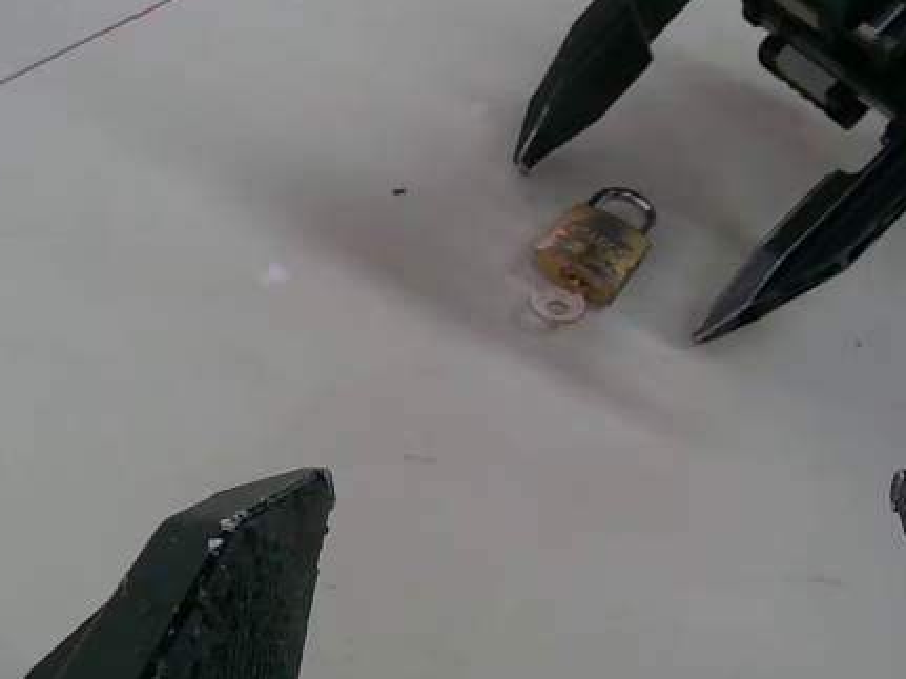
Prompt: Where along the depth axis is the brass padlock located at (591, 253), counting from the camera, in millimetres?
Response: 215 millimetres from the camera.

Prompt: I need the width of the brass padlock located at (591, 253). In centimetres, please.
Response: Probably around 2.4 centimetres.

